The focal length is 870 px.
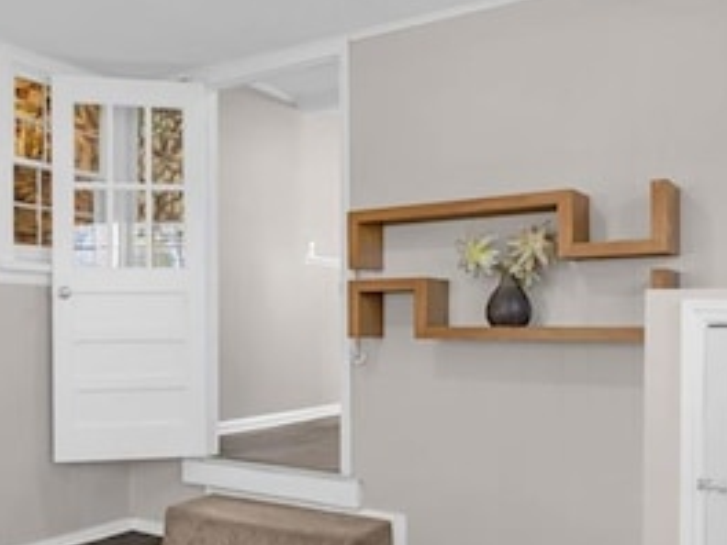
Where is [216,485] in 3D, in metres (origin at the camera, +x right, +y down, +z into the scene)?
(-0.73, 1.07, 4.22)

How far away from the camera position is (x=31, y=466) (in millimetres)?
3862

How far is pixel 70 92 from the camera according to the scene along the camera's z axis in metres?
4.06

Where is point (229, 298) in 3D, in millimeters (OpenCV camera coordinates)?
(-890, 175, 5673)

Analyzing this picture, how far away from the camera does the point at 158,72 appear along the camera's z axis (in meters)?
4.44

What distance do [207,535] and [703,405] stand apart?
218cm

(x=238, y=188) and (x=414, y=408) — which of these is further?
(x=238, y=188)

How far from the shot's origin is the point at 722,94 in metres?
3.37

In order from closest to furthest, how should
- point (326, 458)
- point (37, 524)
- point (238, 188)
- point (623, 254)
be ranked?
point (623, 254)
point (37, 524)
point (326, 458)
point (238, 188)

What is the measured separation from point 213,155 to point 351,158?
2.71ft

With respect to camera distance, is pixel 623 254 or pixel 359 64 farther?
pixel 359 64

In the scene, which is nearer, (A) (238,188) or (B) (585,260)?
(B) (585,260)

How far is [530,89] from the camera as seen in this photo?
3.66 meters

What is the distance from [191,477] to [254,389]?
1.61m

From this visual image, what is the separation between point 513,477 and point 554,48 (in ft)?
5.45

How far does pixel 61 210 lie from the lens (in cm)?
398

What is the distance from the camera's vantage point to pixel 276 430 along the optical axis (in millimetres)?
5783

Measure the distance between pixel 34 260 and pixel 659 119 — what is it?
2.66 meters

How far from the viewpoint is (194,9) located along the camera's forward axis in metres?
3.59

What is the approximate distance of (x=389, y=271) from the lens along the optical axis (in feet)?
12.8

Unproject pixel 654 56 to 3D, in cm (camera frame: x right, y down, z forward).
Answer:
(98, -75, 348)

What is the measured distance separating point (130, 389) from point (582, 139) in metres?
2.24

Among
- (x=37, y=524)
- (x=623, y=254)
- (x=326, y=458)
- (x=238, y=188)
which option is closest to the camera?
(x=623, y=254)
